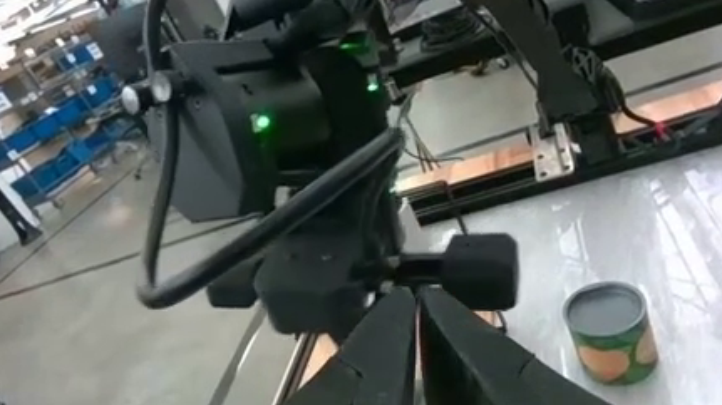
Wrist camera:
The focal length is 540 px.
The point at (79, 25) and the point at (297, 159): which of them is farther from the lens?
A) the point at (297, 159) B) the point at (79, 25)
B)
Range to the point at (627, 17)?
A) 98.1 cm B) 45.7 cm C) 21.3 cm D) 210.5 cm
A)
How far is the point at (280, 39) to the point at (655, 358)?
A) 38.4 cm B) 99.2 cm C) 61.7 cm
A)
